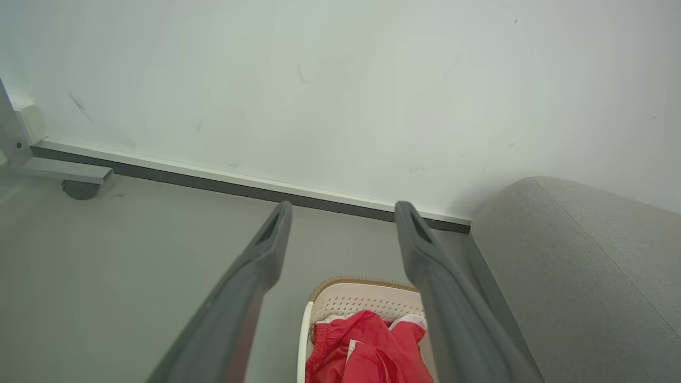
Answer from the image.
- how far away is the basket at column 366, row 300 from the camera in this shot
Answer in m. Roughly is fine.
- 0.50 m
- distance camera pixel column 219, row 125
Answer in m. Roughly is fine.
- 0.61 m
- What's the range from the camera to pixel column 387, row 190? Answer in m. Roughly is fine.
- 0.77 m
